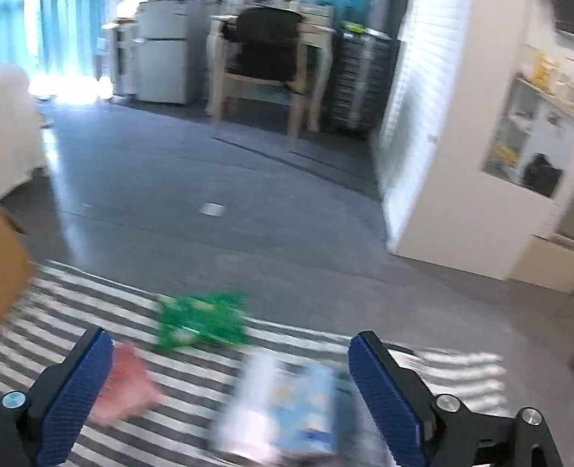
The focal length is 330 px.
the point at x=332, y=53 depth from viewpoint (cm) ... 188.3
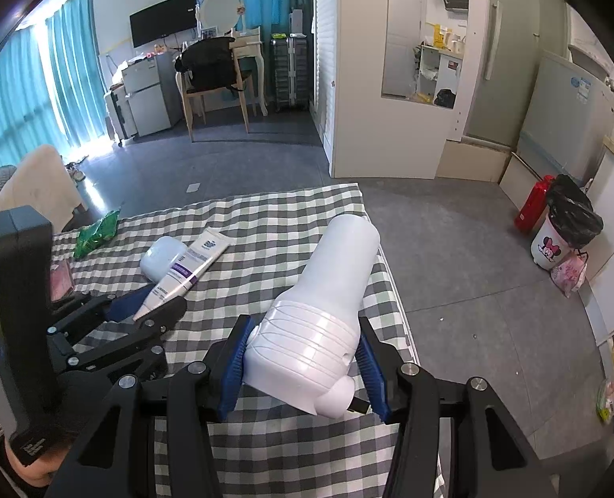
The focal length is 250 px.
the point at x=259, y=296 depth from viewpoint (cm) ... 19.0
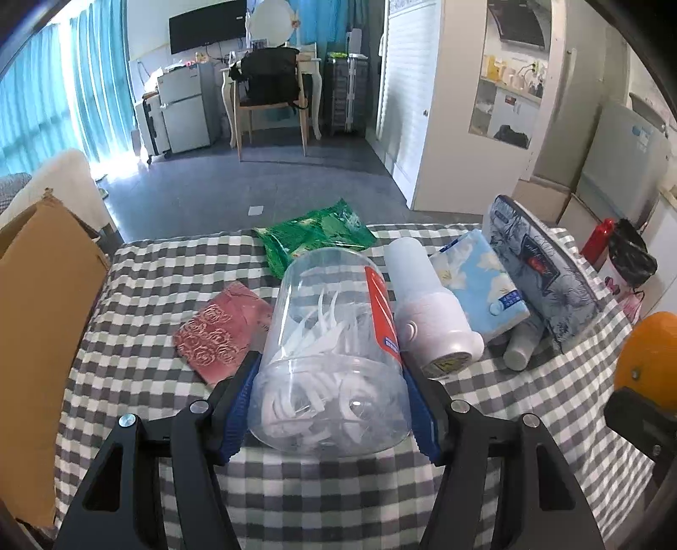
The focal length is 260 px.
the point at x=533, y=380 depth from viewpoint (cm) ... 13.4
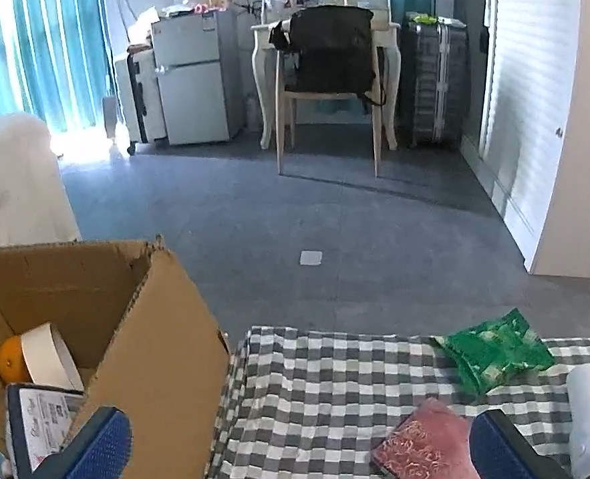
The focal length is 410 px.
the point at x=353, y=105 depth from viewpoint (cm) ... 252.5
